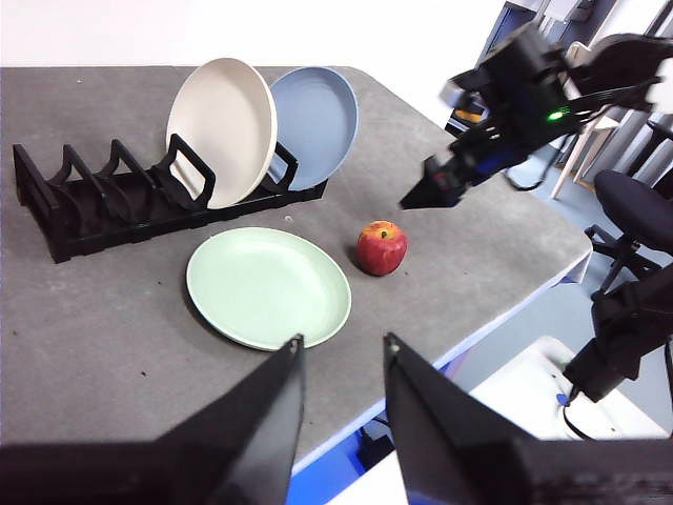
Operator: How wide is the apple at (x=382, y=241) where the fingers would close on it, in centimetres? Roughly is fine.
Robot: 7 cm
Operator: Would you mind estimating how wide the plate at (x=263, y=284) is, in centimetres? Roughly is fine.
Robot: 20 cm
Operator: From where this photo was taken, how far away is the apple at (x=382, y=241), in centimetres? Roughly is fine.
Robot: 65 cm
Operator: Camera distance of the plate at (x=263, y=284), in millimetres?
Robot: 593 mm
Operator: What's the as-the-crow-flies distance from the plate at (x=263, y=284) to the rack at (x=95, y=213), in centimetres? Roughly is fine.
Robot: 22 cm
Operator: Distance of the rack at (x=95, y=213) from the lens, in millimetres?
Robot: 578 mm
